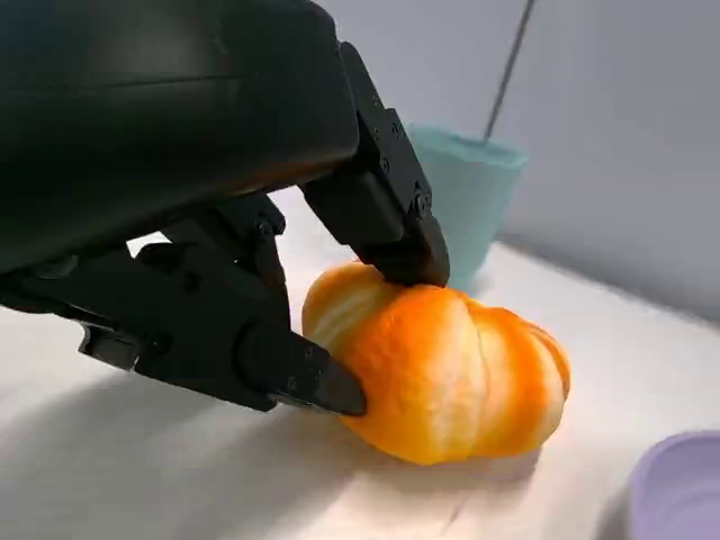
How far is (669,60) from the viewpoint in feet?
1.202

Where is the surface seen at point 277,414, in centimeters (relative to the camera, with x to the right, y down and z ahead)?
(-3.6, 5.8, 17.9)

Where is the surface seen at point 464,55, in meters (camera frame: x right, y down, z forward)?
(0.101, -0.223, 0.452)

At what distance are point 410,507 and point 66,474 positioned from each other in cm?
11.2

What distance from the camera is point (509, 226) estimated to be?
473 millimetres

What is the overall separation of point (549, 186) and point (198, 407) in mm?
390

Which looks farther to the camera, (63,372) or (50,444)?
(63,372)

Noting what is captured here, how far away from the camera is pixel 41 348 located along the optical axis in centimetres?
18.6

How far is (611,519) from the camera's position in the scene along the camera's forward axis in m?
0.165

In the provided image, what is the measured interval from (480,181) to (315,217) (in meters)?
0.170

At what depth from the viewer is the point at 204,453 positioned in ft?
0.510

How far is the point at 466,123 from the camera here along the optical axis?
47.0 centimetres

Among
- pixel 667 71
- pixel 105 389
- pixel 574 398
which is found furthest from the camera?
pixel 667 71

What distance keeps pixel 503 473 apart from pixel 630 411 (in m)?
0.100

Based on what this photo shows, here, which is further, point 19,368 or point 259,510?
point 19,368

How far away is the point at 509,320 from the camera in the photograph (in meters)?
0.155

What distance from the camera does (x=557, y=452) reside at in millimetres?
190
